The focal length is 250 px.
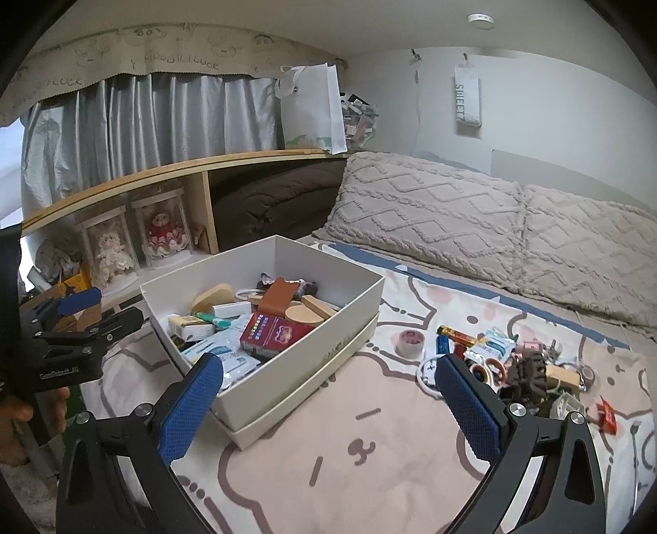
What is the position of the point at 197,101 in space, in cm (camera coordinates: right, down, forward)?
(-50.7, -69.0, 68.4)

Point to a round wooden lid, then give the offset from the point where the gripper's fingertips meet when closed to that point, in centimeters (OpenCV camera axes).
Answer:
(304, 316), offset (-4.1, 1.6, 25.4)

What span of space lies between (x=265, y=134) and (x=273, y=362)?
3.432 ft

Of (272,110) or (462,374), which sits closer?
(462,374)

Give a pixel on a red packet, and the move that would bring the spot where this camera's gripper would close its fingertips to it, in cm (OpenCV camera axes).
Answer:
(275,331), offset (-7.1, 2.6, 18.6)

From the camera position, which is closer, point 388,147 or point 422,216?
point 422,216

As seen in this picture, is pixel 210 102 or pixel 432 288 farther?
pixel 210 102

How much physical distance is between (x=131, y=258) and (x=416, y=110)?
1.377 metres

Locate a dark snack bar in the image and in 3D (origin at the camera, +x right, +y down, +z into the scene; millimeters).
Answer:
(460,335), at (231, 94, 403)

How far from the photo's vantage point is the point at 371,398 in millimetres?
314

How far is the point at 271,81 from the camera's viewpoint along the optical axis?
851mm

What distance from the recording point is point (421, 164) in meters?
0.768

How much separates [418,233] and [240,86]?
0.929 meters

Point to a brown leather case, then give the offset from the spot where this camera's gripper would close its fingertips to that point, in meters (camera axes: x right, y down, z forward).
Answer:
(279, 298), offset (-0.086, -0.010, 0.288)

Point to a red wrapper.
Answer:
[608, 415]

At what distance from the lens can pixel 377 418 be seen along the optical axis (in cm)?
28.2

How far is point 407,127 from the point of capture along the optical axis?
110.6 centimetres

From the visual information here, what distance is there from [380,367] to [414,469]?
17.5 cm

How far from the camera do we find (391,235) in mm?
750

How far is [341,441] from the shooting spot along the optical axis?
10.00 inches

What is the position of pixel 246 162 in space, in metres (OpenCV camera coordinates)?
(-0.245, -0.353, 0.654)

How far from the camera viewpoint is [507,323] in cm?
41.0

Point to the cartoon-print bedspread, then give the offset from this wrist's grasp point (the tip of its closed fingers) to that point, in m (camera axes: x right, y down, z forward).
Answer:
(370, 464), offset (0.042, 0.163, 0.094)
